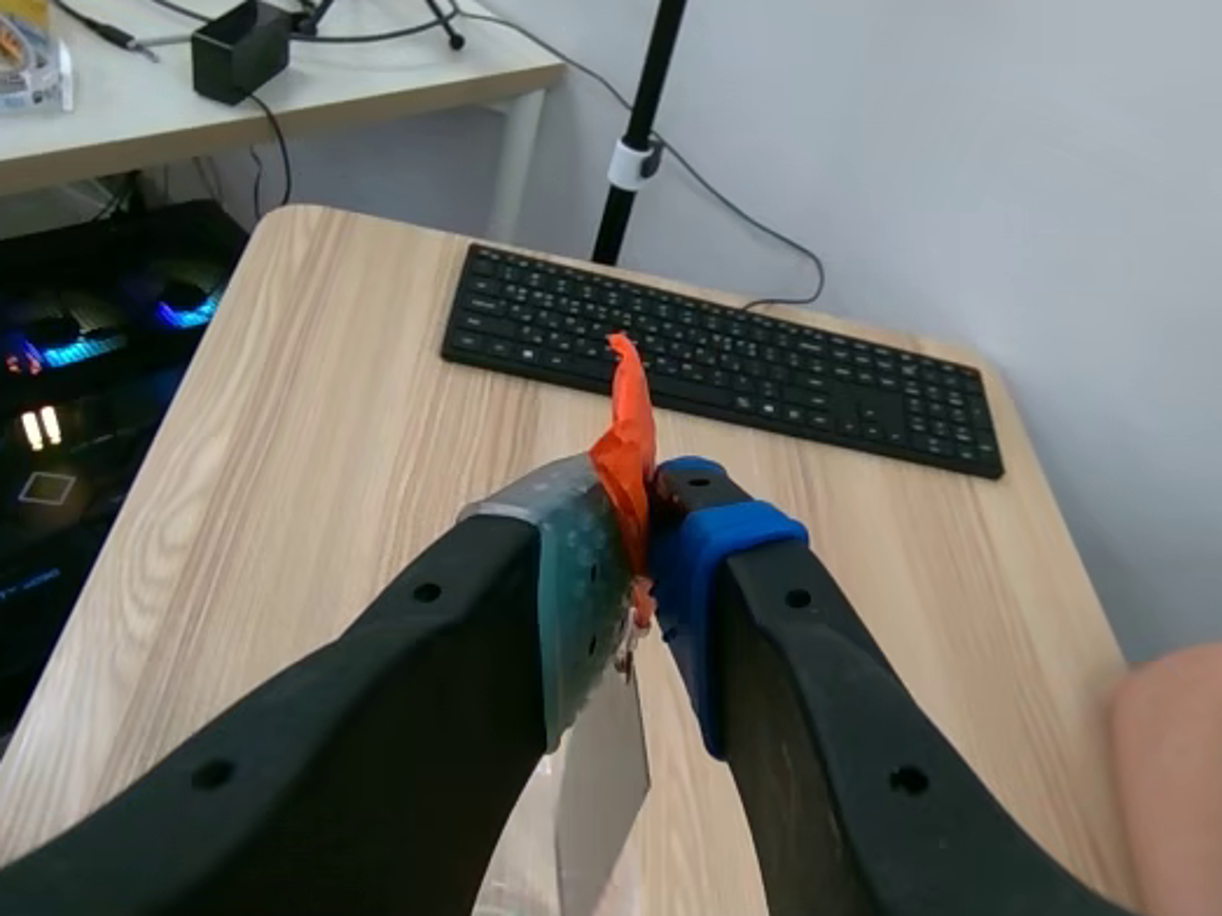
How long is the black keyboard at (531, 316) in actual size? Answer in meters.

0.41 m.

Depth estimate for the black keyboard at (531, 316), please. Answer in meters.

0.62 m.

